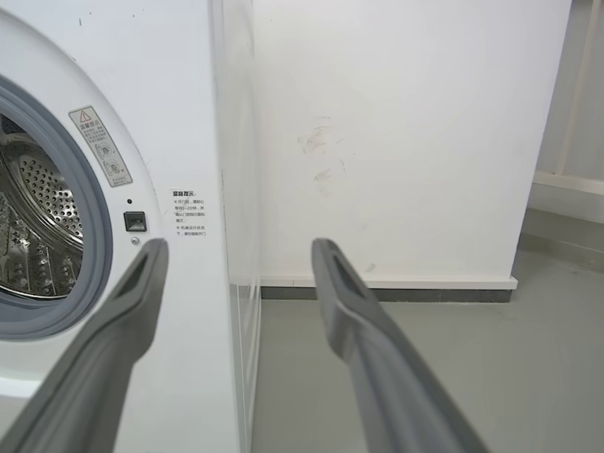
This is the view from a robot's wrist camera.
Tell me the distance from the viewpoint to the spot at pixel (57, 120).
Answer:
32 cm
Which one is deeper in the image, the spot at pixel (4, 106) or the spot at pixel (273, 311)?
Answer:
the spot at pixel (273, 311)
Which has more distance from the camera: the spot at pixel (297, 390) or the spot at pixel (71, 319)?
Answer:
the spot at pixel (297, 390)
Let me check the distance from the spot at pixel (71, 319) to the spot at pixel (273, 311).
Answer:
68 cm
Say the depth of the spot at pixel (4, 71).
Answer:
30 cm
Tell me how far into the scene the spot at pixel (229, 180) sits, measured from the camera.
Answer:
37 cm
